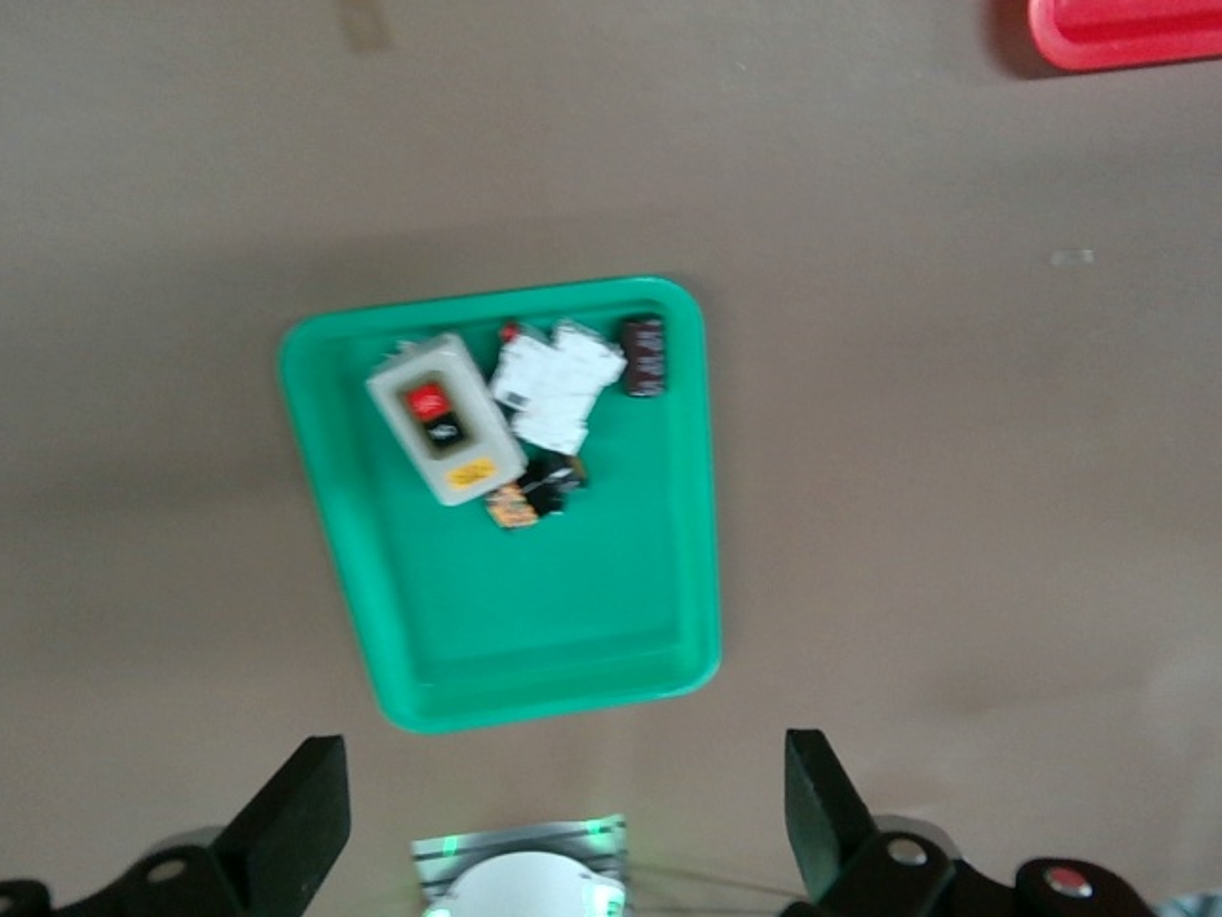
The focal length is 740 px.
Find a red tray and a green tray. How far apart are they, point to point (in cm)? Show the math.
Red tray: pixel (1079, 33), depth: about 43.7 cm
Green tray: pixel (489, 625), depth: about 57.5 cm
Difference across the image: about 53.5 cm
Depth difference = 57.5 - 43.7 = 13.8 cm
Straight-line distance = sqrt(difference across the image^2 + depth difference^2) = sqrt(53.5^2 + 13.8^2) = 55.3 cm
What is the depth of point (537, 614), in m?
0.575
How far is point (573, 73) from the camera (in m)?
0.422
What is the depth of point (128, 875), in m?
0.104
